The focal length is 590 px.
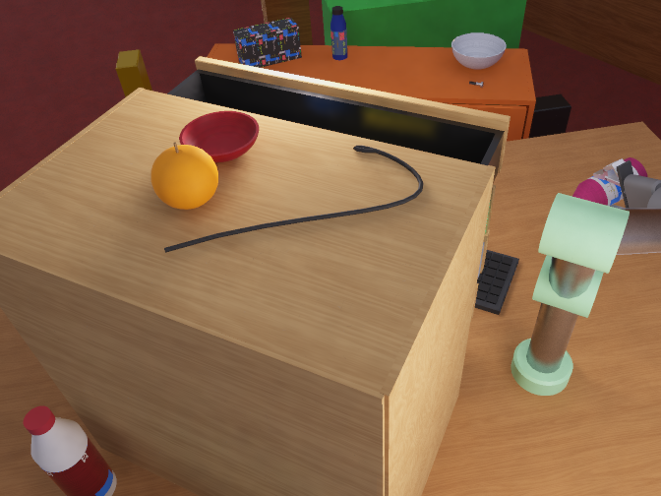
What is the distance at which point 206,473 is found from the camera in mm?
708

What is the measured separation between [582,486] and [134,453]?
0.590m

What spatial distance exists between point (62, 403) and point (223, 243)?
0.549 meters

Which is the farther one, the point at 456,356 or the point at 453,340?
the point at 456,356

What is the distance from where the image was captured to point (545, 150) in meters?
1.277

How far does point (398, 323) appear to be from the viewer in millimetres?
448

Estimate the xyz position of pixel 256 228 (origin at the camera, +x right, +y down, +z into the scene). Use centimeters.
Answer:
(-6.6, -1.7, 53.1)

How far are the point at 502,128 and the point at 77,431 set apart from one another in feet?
2.005

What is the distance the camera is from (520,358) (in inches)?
34.06

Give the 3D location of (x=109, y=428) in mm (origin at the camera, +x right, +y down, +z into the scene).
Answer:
(-281, 230, 762)

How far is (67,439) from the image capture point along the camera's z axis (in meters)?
0.701

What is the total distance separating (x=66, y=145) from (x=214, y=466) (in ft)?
1.289

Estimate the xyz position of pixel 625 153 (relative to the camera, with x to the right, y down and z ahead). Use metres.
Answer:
(0.631, -0.203, 1.252)

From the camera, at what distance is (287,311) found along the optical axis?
1.523 feet

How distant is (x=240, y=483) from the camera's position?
674 mm

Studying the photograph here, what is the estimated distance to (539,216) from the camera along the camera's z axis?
3.708 feet

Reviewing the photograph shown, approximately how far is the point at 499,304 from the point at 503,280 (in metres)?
0.051

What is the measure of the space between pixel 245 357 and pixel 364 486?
6.73 inches

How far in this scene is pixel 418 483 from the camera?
703 mm
